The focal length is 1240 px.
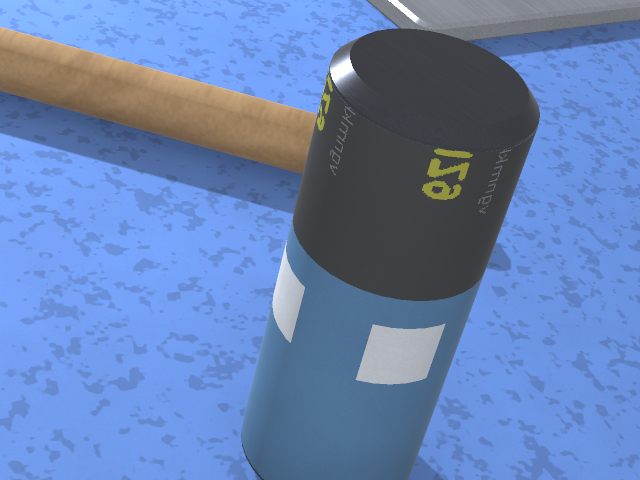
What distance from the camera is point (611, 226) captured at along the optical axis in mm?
520

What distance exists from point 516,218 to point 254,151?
0.111 metres

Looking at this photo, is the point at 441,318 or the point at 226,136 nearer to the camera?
the point at 441,318

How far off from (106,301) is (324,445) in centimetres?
10.9

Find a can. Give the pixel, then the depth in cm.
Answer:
(384,253), 30.2 cm

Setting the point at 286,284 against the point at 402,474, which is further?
the point at 402,474

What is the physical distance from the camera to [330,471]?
0.346m

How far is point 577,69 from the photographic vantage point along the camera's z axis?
0.635 metres

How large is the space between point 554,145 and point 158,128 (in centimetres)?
18.6

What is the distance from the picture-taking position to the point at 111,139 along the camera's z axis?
493 mm

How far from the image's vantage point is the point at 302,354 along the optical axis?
0.330 meters

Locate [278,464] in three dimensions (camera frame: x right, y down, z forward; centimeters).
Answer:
(-1.2, 6.4, 35.3)

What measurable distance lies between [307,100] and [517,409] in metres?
0.194

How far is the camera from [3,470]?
349mm

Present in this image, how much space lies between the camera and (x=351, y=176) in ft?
0.972

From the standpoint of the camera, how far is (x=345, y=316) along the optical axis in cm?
31.6

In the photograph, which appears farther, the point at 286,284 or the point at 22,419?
the point at 22,419

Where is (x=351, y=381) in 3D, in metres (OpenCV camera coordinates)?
(0.008, 0.037, 0.327)
